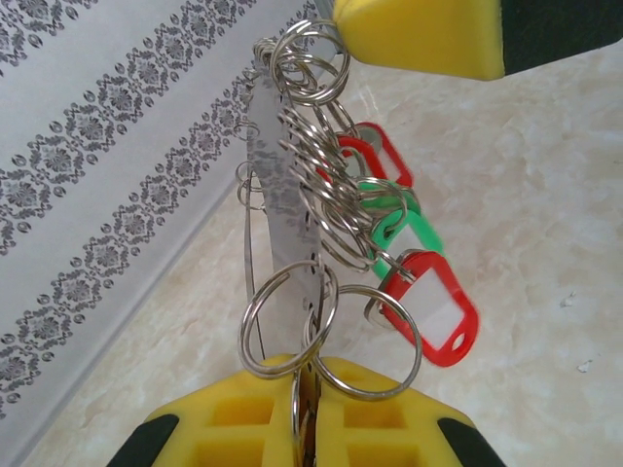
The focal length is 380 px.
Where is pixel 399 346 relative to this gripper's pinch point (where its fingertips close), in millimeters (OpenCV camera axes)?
(83, 63, 244)

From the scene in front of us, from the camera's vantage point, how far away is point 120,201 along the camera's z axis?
55.4 centimetres

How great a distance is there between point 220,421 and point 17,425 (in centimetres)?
60.0

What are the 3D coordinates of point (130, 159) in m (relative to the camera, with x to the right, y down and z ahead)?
(-0.254, -0.113, 0.555)

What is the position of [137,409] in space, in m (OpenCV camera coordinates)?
(-0.192, 0.198, 0.437)

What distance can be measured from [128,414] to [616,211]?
0.53m

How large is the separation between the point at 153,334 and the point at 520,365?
0.43 m

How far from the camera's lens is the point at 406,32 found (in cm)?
8.8

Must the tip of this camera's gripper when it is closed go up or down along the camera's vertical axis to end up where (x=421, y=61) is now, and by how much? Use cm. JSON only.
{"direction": "up", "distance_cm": 7.8}

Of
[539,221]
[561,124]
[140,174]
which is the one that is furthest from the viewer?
[140,174]

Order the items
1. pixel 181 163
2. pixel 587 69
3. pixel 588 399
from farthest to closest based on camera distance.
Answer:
pixel 181 163 > pixel 587 69 > pixel 588 399

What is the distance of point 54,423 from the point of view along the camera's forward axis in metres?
0.49

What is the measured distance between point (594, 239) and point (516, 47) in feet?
0.99

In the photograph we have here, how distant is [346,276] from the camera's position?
0.41 meters

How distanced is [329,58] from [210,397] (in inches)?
33.18

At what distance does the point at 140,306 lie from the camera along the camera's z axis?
55.8 cm

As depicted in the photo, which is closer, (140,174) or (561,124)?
(561,124)

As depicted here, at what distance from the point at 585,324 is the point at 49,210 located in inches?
23.10

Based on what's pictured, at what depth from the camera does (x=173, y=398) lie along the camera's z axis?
1.385ft

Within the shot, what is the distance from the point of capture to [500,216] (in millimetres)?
371

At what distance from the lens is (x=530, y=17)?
0.08 meters

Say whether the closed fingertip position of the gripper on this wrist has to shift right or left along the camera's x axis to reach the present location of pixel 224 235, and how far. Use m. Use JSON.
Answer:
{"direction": "left", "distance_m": 0.120}

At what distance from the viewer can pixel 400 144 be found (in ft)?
1.67

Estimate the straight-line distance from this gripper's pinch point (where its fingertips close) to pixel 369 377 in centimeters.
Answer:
2.0

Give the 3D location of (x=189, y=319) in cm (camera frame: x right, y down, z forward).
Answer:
(-14.8, 10.6, 48.9)

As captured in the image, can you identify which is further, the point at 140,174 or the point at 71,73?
the point at 140,174

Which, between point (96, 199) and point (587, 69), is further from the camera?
point (96, 199)
